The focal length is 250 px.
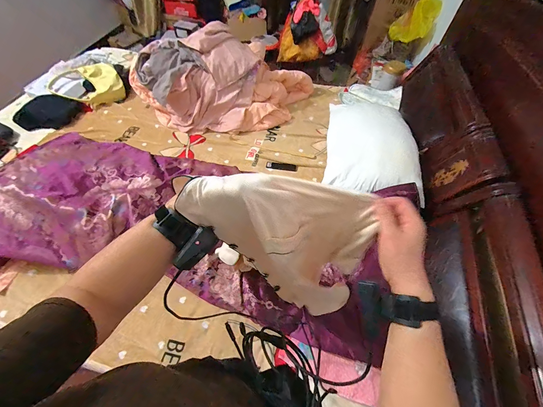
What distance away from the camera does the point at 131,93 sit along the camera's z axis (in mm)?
1486

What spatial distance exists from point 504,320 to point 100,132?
5.897 ft

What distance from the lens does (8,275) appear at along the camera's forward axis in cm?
89.8

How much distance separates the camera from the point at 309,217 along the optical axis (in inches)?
16.00

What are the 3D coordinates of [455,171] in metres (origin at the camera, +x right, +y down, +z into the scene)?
(0.681, -0.119, 0.926)

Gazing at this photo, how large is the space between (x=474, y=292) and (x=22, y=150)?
195.6 centimetres

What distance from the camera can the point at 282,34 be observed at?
2158 mm

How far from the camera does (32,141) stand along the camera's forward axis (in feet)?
4.21

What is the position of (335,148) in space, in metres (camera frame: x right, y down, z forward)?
(0.305, -0.262, 1.191)

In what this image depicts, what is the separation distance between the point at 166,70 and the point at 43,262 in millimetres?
1008

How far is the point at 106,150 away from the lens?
1148mm

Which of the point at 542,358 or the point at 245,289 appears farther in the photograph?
the point at 245,289

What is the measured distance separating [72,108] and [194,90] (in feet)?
2.59

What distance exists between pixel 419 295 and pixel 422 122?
1169 millimetres

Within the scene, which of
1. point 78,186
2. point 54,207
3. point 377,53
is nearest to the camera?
point 54,207

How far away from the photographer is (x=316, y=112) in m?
1.44

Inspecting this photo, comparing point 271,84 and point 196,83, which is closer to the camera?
point 196,83

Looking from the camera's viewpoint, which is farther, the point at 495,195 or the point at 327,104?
the point at 327,104

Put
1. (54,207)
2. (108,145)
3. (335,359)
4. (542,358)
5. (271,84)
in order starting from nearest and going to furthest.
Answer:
1. (542,358)
2. (335,359)
3. (54,207)
4. (108,145)
5. (271,84)

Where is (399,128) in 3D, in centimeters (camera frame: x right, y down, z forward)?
(55.2, -32.7, 108.2)

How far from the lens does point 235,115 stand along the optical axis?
4.393 ft

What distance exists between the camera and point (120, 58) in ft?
5.75

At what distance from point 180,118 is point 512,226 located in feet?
4.72
